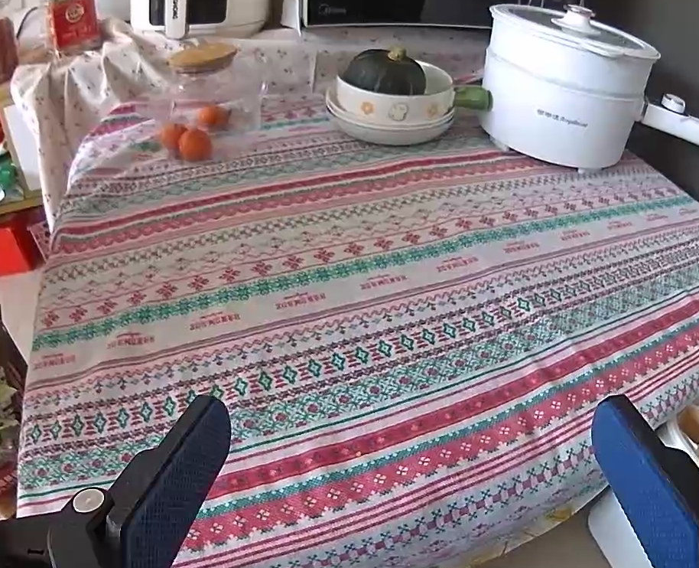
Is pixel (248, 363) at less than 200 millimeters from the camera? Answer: No
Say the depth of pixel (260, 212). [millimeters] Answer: Maybe 461 millimeters.
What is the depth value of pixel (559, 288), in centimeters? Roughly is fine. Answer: I'd say 38 centimeters.
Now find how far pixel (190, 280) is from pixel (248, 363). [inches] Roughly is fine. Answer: It's about 4 inches.
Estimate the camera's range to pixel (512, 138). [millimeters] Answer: I'd estimate 548 millimeters.
